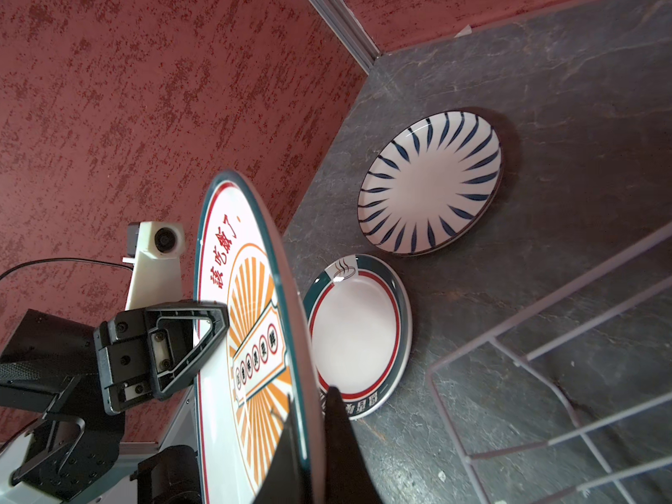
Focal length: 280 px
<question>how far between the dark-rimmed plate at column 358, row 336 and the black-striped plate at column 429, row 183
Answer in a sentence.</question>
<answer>Measured in 3D, the distance from the dark-rimmed plate at column 358, row 336 to the black-striped plate at column 429, row 183 is 8.5 inches.</answer>
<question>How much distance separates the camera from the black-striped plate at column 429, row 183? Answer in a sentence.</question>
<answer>The distance between the camera and the black-striped plate at column 429, row 183 comes out to 15.5 inches.</answer>
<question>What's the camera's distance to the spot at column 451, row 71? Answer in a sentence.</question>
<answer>Along the camera's viewing axis, the spot at column 451, row 71 is 17.7 inches out.</answer>
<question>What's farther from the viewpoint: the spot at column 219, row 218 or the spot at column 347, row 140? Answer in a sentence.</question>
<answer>Of the pair the spot at column 219, row 218 and the spot at column 347, row 140, the one farther out is the spot at column 347, row 140.</answer>
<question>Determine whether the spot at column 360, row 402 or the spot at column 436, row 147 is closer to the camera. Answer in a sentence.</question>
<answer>In the depth comparison of the spot at column 360, row 402 and the spot at column 436, row 147, the closer one is the spot at column 360, row 402.</answer>
